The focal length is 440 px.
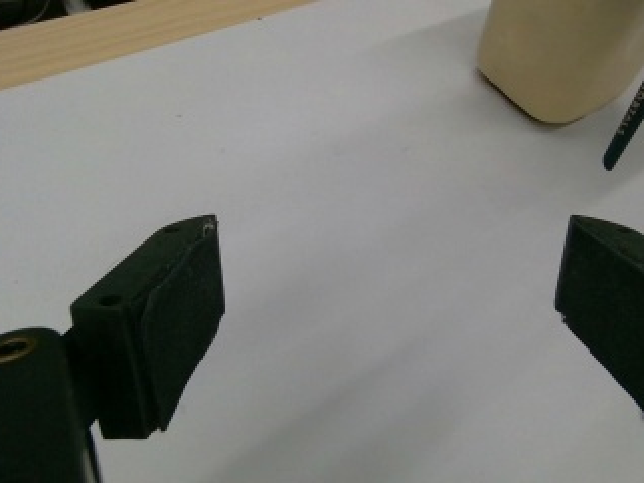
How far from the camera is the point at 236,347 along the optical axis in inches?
7.47

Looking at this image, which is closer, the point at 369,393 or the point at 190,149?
the point at 369,393

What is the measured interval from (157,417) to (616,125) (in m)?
0.31

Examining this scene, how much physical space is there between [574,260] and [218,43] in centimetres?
29.1

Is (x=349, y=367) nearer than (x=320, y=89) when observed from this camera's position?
Yes

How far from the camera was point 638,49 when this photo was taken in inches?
8.80

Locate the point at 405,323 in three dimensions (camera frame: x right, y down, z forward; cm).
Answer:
(3.8, 3.7, 19.5)

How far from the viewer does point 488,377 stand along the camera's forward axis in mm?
181

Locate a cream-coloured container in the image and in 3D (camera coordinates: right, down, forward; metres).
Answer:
(566, 53), at (0.132, -0.102, 0.224)

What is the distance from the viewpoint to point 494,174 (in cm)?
24.5

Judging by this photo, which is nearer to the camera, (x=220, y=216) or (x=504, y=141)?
(x=220, y=216)

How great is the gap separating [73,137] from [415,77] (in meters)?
0.21

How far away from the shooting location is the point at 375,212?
230 mm

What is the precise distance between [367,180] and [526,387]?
13.1 centimetres

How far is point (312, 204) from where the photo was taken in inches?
9.15

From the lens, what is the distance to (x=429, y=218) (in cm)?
22.7

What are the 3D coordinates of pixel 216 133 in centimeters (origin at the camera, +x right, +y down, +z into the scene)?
(-6.1, -6.3, 26.1)

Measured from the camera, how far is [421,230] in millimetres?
223
